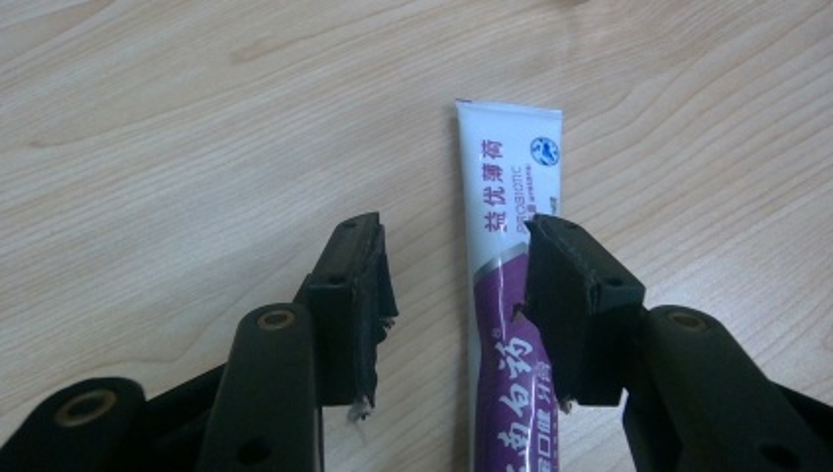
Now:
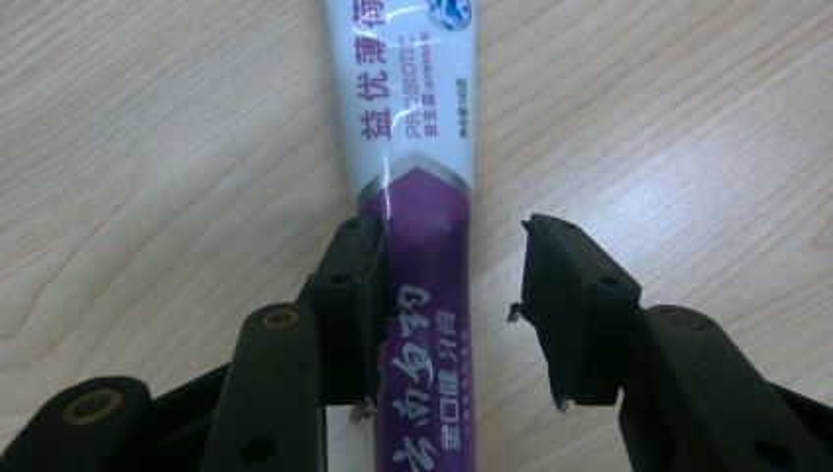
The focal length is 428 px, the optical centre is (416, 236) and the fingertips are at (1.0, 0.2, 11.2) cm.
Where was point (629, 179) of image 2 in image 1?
[671, 281]
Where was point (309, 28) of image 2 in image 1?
[445, 162]
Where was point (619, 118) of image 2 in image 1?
[661, 235]
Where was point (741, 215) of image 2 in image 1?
[760, 317]
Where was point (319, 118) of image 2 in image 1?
[446, 236]
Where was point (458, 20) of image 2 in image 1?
[551, 159]
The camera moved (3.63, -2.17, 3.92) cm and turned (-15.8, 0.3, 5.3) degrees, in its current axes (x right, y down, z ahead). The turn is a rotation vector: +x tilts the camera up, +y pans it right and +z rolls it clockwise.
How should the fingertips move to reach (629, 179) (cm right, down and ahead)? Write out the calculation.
In image 1: (671, 281)
Lens distortion: small
With the camera's turn undone = (671, 281) rotated by (15.8, -0.3, -5.3) degrees = (670, 138)
Parallax in x = 670 - 629 = 41 px
Pixels from centre = 670 - 416 = 254 px
Depth = (focal length * move right - pixels from centre * move ahead) / parallax = (428 * 3.63 - 254 * 3.92) / 41 = (1553.64 - 995.68) / 41 = 557.96 / 41 = 13.6 cm
Right of the camera = (x - centre x) * depth / focal length = (629 - 416) * 13.6 / 428 = 6.8 cm
Down from the camera = (y - centre y) * depth / focal length = (179 - 236) * 13.6 / 428 = -1.8 cm
Offset = (right, down, depth) - fingertips = (6.8, -1.8, 13.6) - (1.0, 0.2, 11.2) = (5.8, -2.0, 2.4) cm
Would the fingertips close on that exact spot? no
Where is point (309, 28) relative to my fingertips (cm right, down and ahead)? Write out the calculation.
In image 1: (445, 162)
Lens distortion: small
With the camera's turn undone = (445, 162) rotated by (15.8, -0.3, -5.3) degrees = (432, 28)
Parallax in x = 432 - 309 = 123 px
Pixels from centre = 432 - 416 = 16 px
Depth = (focal length * move right - pixels from centre * move ahead) / parallax = (428 * 3.63 - 16 * 3.92) / 123 = (1553.64 - 62.72) / 123 = 1490.92 / 123 = 12.1 cm
Right of the camera = (x - centre x) * depth / focal length = (309 - 416) * 12.1 / 428 = -3.0 cm
Down from the camera = (y - centre y) * depth / focal length = (28 - 236) * 12.1 / 428 = -5.9 cm
Offset = (right, down, depth) - fingertips = (-3.0, -5.9, 12.1) - (1.0, 0.2, 11.2) = (-4.0, -6.1, 0.9) cm
Would the fingertips close on that exact spot? no
